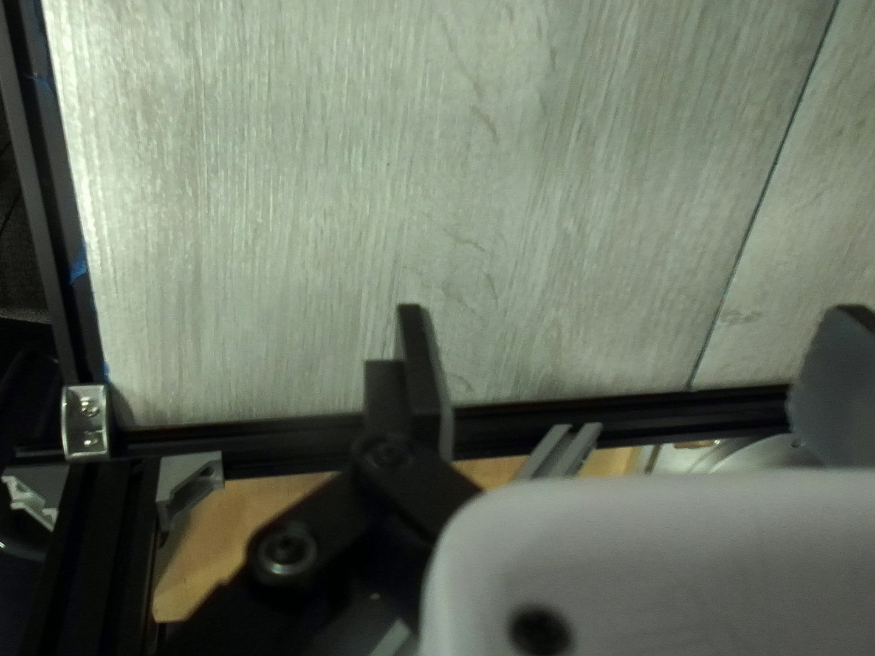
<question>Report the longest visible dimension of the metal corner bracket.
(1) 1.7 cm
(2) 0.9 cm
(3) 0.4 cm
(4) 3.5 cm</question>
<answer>4</answer>
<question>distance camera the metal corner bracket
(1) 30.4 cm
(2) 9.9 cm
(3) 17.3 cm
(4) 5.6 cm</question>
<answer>1</answer>
